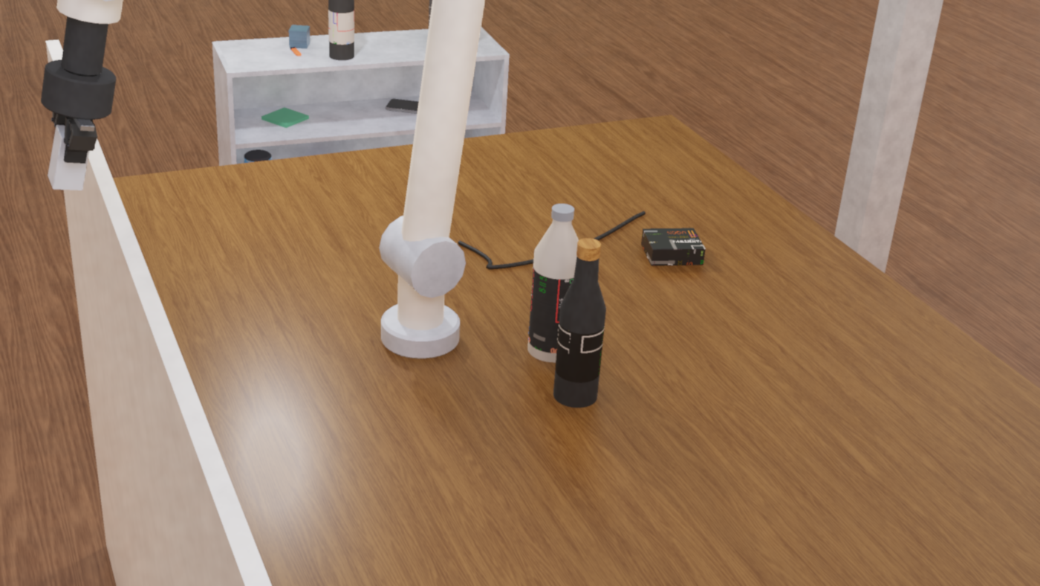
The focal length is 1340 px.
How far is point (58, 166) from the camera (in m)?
1.493
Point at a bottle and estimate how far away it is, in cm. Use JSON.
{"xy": [551, 282], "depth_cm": 182.0}
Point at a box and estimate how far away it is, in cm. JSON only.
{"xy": [672, 247], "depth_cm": 214.8}
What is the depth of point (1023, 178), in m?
4.621
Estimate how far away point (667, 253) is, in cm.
214.6
